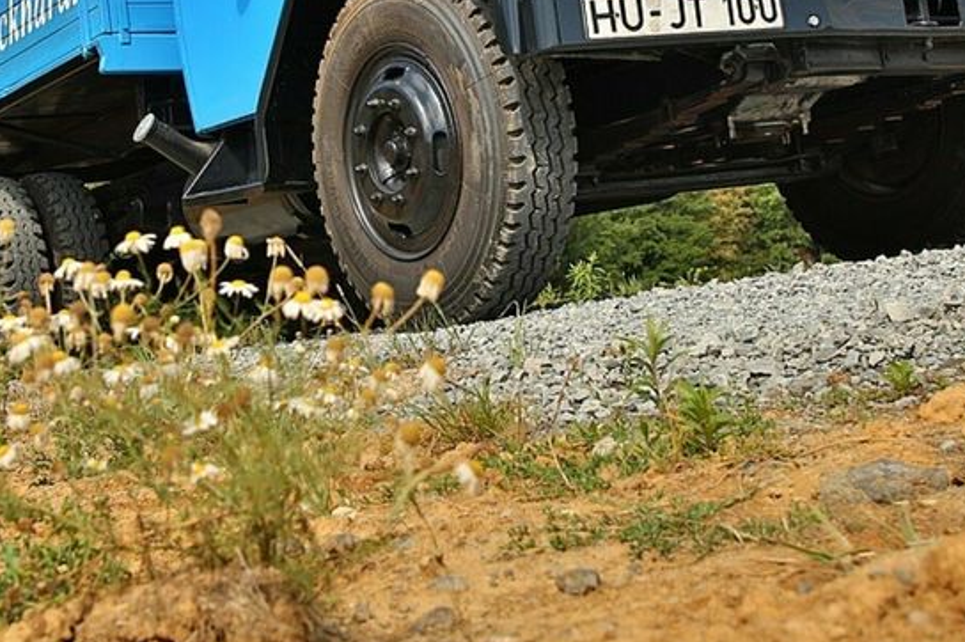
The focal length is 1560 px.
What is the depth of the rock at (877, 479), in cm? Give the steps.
Edge pixels: (820, 483), (950, 480)
Actual span ≈ 22.7 cm
Span in pixels = √((950 - 820)² + (483 - 480)²) = 130 px
Depth = focal length × actual span / span in pixels = 1560 × 22.7 / 130 = 272.4 cm
